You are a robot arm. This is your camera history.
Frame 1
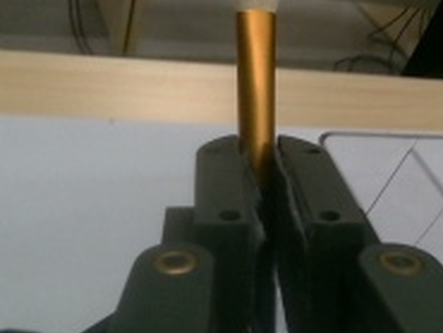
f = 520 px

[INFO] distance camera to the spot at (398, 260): 7.2 cm
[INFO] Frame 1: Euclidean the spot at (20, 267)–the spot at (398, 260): 18.7 cm
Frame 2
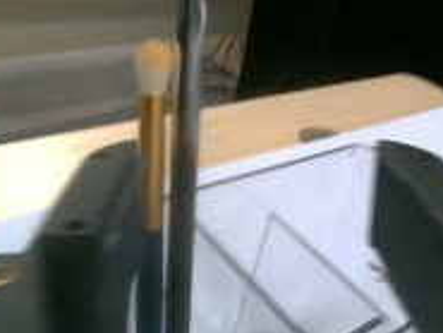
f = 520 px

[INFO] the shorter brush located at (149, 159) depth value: 11.9 cm
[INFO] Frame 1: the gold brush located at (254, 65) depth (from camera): 9.0 cm
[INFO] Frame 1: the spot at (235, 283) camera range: 7.6 cm
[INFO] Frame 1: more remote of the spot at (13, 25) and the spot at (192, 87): the spot at (13, 25)
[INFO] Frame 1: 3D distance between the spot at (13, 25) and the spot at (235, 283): 159.8 cm
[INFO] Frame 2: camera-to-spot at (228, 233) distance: 16.9 cm
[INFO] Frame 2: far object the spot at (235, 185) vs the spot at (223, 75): the spot at (223, 75)
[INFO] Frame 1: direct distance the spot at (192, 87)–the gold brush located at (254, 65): 30.3 cm
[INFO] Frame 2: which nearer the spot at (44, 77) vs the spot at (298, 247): the spot at (298, 247)
